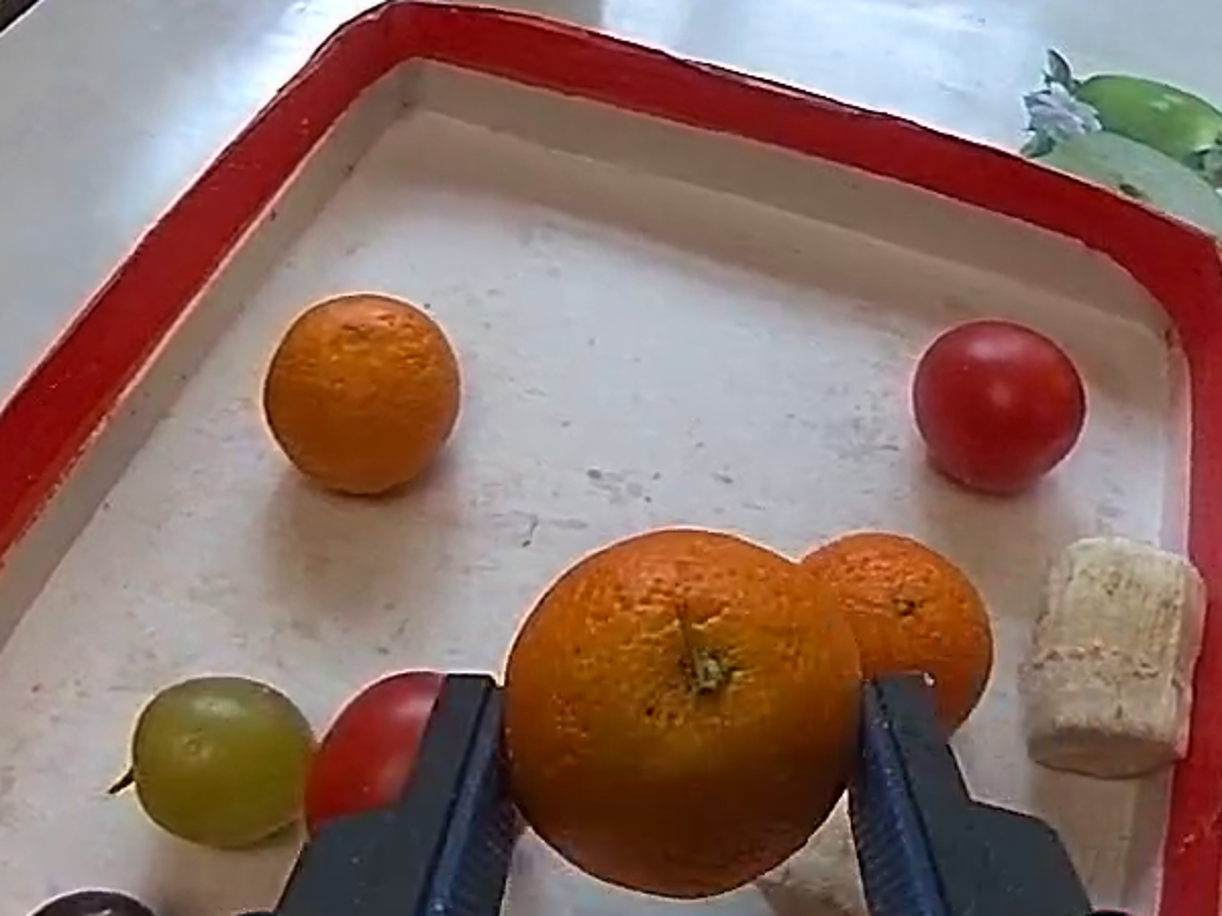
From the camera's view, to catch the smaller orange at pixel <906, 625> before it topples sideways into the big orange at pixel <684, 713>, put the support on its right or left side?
left
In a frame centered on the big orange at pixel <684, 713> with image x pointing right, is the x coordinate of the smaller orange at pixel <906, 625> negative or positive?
positive
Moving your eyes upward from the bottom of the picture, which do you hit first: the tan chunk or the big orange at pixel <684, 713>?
the tan chunk
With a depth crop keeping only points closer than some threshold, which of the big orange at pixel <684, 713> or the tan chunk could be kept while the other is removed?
the big orange
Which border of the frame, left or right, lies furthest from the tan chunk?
left
